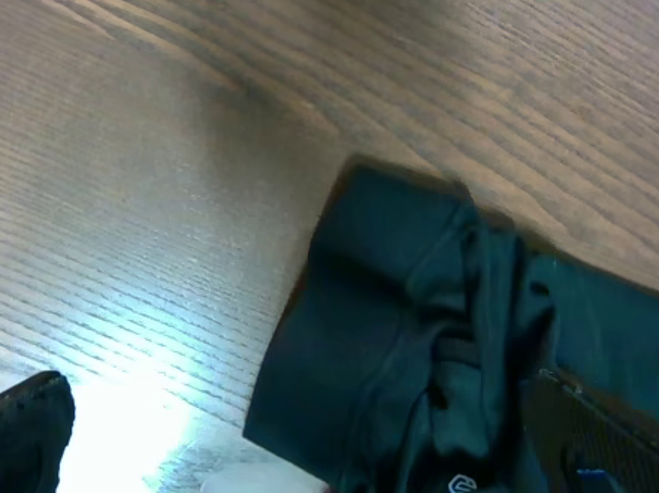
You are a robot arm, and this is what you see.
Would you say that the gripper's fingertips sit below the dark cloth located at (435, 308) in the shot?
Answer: Yep
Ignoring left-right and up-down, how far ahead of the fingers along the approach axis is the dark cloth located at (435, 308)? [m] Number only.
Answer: 0.164
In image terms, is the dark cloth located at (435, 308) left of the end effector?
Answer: Nope
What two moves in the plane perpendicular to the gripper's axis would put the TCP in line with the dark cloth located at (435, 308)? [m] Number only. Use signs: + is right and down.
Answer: (0.080, 0.098)
